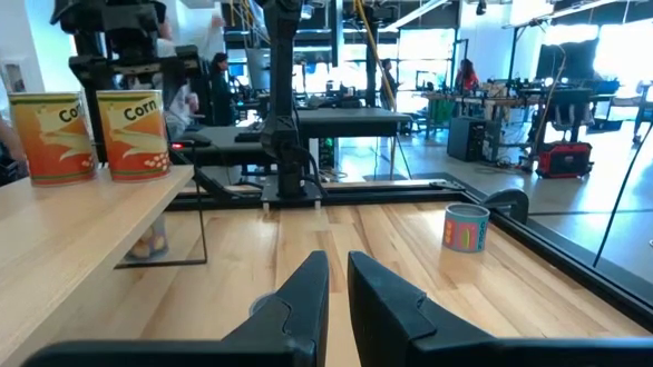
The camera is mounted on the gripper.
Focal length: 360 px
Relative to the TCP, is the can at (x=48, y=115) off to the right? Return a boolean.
false
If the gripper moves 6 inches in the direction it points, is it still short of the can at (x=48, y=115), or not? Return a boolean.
true
